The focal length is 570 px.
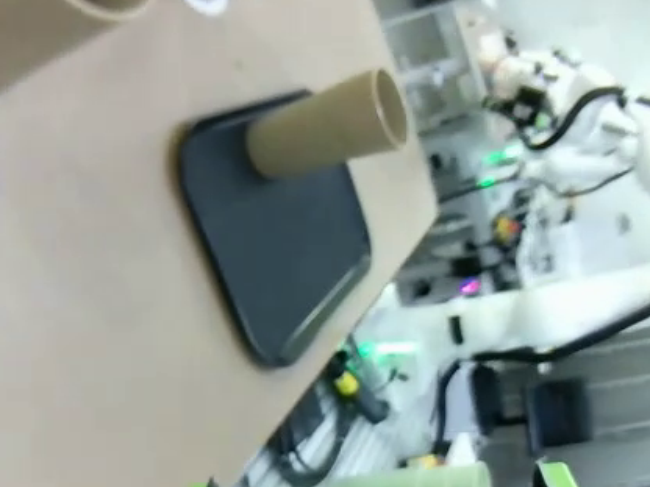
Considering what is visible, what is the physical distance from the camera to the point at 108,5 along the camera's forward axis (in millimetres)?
274

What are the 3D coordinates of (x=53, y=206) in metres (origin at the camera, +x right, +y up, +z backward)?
(-0.193, 0.029, -0.375)

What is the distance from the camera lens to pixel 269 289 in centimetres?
58.5

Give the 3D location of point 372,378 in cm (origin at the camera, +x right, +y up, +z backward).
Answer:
(8.7, -24.6, -101.6)

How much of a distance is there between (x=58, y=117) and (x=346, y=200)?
0.459 meters

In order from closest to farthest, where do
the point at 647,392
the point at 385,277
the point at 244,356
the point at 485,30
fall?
the point at 244,356
the point at 385,277
the point at 485,30
the point at 647,392

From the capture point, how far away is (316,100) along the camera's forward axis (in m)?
0.556

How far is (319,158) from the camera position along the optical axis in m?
0.579

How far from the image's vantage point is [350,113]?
53.4cm

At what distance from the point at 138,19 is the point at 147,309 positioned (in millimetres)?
269

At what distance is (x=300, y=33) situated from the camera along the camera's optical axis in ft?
2.529

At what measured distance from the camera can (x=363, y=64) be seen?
96.8 centimetres

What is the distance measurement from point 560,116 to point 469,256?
1680mm

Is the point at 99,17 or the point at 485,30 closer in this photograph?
the point at 99,17

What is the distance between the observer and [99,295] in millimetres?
397

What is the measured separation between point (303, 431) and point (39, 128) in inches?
24.03

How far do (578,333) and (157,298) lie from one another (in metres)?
0.734

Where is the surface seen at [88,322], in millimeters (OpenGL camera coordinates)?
(-171, -55, -384)

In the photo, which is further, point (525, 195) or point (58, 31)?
point (525, 195)

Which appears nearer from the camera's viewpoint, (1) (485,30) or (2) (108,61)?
(2) (108,61)

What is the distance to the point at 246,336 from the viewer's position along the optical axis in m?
0.541

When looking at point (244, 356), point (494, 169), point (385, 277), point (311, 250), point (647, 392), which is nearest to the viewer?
point (244, 356)

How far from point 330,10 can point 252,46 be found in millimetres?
297
